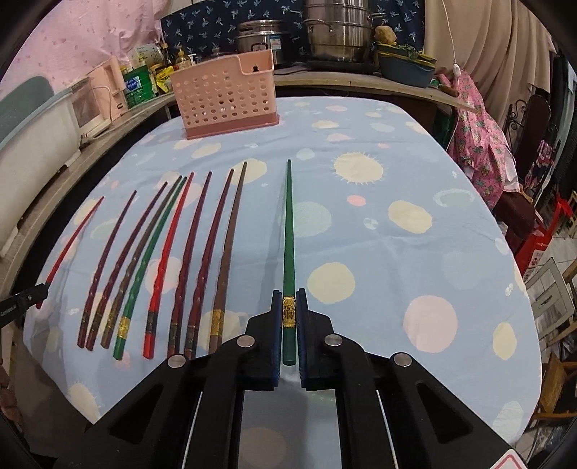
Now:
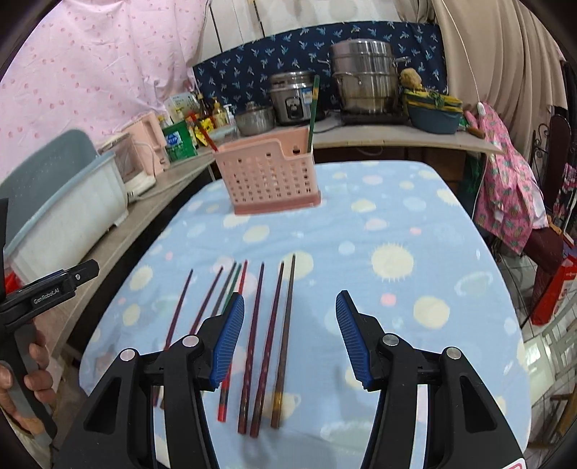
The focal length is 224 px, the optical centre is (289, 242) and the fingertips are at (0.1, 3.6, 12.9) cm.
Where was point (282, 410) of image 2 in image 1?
[223, 335]
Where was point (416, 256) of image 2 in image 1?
[386, 165]
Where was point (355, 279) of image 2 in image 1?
[315, 180]
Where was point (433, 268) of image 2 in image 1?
[406, 177]
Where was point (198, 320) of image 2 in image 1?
[133, 237]
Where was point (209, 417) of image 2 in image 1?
[132, 353]
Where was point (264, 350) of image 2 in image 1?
[202, 257]
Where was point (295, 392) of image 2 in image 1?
[241, 310]
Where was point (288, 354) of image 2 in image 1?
[232, 259]
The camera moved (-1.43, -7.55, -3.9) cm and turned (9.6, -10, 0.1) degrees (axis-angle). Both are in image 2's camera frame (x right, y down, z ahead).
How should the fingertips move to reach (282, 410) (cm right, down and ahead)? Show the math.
Same point in image 1: (223, 335)
Lens distortion: too large to triangulate
Estimated depth ≈ 17.3 cm
Right of the camera ≈ -0.8 cm
Down from the camera ≈ 16.4 cm
From the fingertips = (right, down, depth) - fingertips = (-0.8, 16.4, 17.3) - (0.1, 3.6, 12.9) = (-0.9, 12.8, 4.4) cm
If I closed now, would that point be between the fingertips? no
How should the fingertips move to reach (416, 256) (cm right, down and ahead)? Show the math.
Same point in image 1: (386, 165)
Lens distortion: too large to triangulate
Estimated depth ≈ 27.8 cm
Right of the camera ≈ 17.8 cm
Down from the camera ≈ 1.9 cm
From the fingertips = (right, down, depth) - fingertips = (17.8, 1.9, 27.8) - (0.1, 3.6, 12.9) = (17.7, -1.7, 14.9) cm
If I closed now, would that point be between the fingertips? no
